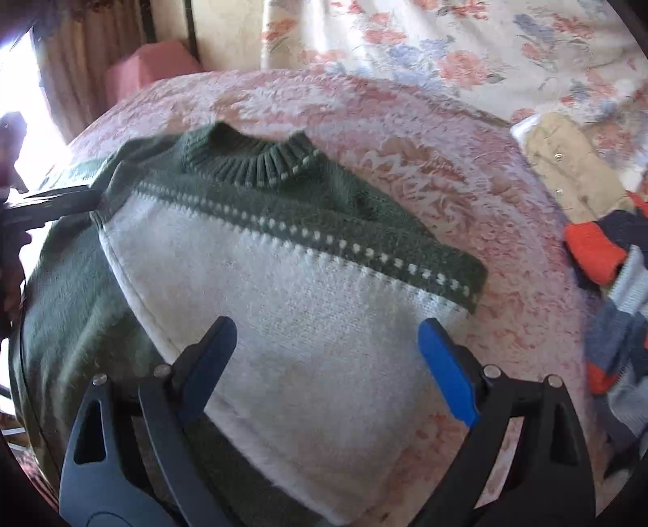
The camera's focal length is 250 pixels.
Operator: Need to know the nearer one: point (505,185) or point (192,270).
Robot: Point (192,270).
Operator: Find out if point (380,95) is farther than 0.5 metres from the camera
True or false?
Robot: False.
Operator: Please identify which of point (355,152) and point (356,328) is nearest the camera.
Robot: Point (356,328).
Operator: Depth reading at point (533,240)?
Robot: 0.173 metres.
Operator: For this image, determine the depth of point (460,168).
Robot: 0.224 metres.
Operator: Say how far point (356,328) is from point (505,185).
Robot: 0.232 metres.
